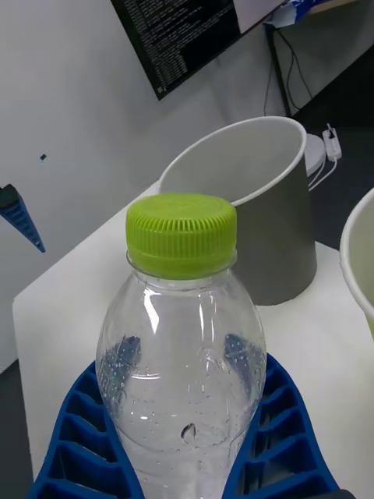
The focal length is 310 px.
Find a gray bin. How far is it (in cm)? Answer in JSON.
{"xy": [273, 227], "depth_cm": 36.9}
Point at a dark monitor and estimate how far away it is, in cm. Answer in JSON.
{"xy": [188, 31], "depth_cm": 136.1}
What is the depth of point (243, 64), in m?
1.937
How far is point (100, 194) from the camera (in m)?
1.786
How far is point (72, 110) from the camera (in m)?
1.537
